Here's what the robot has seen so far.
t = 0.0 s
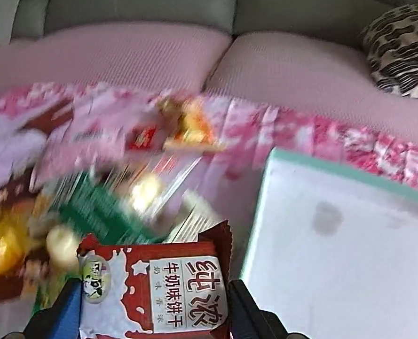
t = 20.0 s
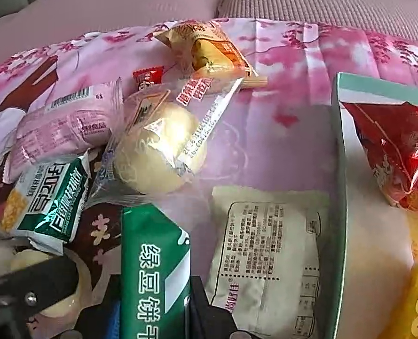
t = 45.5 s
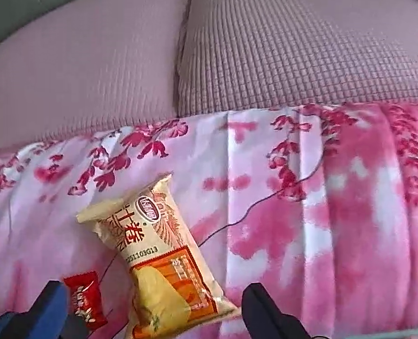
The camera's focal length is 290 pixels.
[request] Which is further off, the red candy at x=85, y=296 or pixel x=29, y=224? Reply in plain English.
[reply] Looking at the red candy at x=85, y=296 and pixel x=29, y=224, the one further back is pixel x=29, y=224.
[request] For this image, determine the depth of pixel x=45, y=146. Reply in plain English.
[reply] Pixel x=45, y=146 is at a depth of 276 mm.
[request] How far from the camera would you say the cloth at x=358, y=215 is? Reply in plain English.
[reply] From the look of it, the cloth at x=358, y=215 is 155 mm from the camera.
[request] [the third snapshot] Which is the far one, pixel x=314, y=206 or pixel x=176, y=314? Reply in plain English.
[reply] Of pixel x=314, y=206 and pixel x=176, y=314, the camera is farther from pixel x=314, y=206.
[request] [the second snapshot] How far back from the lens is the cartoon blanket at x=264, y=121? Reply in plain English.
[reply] From the look of it, the cartoon blanket at x=264, y=121 is 195 mm from the camera.
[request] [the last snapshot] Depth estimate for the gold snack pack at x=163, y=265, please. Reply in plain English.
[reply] The photo places the gold snack pack at x=163, y=265 at a depth of 139 mm.
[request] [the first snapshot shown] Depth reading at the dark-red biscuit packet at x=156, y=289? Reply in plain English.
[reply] The z-distance from the camera to the dark-red biscuit packet at x=156, y=289 is 101 mm.
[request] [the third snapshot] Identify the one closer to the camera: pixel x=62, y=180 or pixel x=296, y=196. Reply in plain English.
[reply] Weighing pixel x=62, y=180 against pixel x=296, y=196 for camera distance, the nearer is pixel x=296, y=196.
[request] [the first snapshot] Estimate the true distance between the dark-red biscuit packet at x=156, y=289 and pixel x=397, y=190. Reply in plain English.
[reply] Measured point to point, the dark-red biscuit packet at x=156, y=289 and pixel x=397, y=190 are 286 mm apart.
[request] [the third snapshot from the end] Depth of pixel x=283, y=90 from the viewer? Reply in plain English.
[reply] Pixel x=283, y=90 is at a depth of 485 mm.
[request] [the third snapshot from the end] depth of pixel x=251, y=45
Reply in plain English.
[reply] The distance between the lens and pixel x=251, y=45 is 725 mm.
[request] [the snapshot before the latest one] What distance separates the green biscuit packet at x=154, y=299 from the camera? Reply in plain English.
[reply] The camera is separated from the green biscuit packet at x=154, y=299 by 94 mm.
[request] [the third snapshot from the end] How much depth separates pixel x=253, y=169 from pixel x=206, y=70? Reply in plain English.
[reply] The camera's distance to pixel x=206, y=70 is greater than its distance to pixel x=253, y=169 by 324 mm.
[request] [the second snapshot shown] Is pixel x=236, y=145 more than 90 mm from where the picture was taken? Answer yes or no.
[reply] yes
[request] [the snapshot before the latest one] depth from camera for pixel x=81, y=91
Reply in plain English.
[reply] Pixel x=81, y=91 is at a depth of 196 mm.
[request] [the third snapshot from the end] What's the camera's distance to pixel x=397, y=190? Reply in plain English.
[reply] Pixel x=397, y=190 appears at a camera distance of 270 mm.
